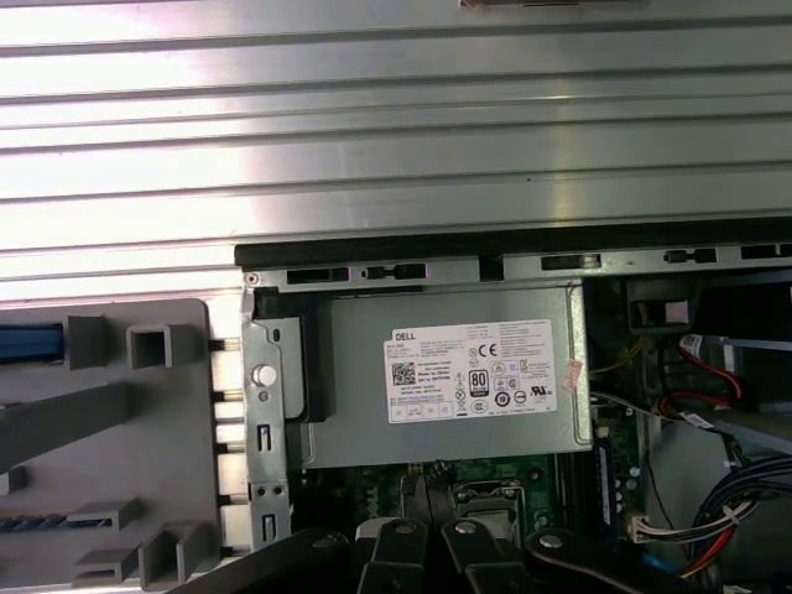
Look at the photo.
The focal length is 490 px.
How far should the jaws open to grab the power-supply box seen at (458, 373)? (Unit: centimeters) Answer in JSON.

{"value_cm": 7.7}

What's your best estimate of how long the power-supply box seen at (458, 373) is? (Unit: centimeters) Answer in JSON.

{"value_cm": 11.5}

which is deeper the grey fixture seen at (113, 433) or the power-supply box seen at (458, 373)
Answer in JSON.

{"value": "grey fixture"}

